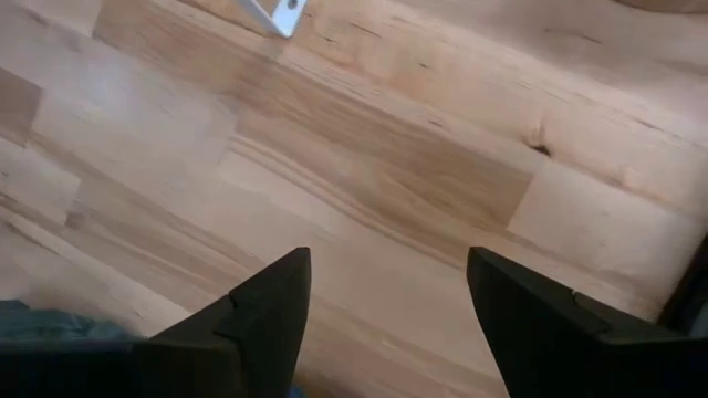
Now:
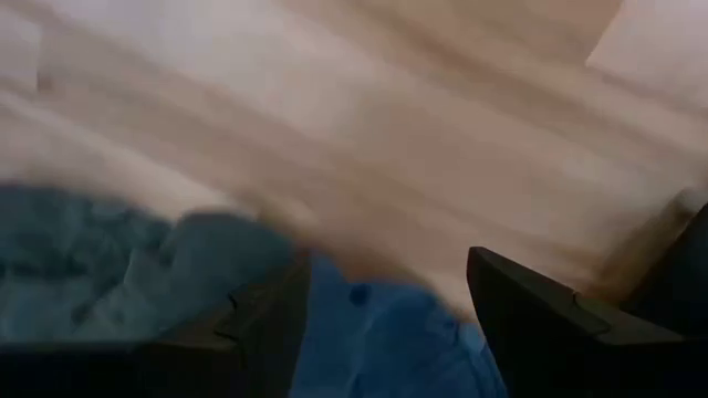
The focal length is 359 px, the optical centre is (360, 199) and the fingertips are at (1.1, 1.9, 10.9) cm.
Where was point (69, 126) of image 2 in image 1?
[82, 257]
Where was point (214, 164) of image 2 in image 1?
[205, 296]
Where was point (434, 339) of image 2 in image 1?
out of view
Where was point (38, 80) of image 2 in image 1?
[67, 220]
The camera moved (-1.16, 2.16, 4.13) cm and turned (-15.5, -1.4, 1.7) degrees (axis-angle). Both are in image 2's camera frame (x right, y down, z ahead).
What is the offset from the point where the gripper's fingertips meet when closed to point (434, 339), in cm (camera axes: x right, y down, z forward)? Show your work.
In image 1: out of view, so can't triangulate
Depth ~ 20.3 cm
Right of the camera = (x - centre x) * depth / focal length = (434 - 360) * 20.3 / 359 = 4.2 cm
Down from the camera = (y - centre y) * depth / focal length = (339 - 199) * 20.3 / 359 = 7.9 cm
Offset = (right, down, depth) - fingertips = (4.2, 7.9, 20.3) - (1.1, 1.9, 10.9) = (3.1, 6.0, 9.4) cm
Between the fingers? no
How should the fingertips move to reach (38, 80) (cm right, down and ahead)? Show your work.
In image 1: (67, 220)
Lens distortion: small
Corrected for the turn = (67, 220) rotated by (15.5, 1.4, -1.7) degrees = (76, 131)
Disparity in y = 131 - 80 = 51 px
Pixels from centre = 131 - 199 = -68 px
Depth = (focal length * move down - pixels from centre * move ahead) / disparity = (359 * 2.16 - (-68) * 4.13) / 51 = (775.44 - (-280.84)) / 51 = 1056.28 / 51 = 20.7 cm
Right of the camera ~ -18.9 cm
Down from the camera ~ -7.0 cm
Offset = (right, down, depth) - fingertips = (-18.9, -7.0, 20.7) - (1.1, 1.9, 10.9) = (-20.0, -8.9, 9.8) cm
Between the fingers? no
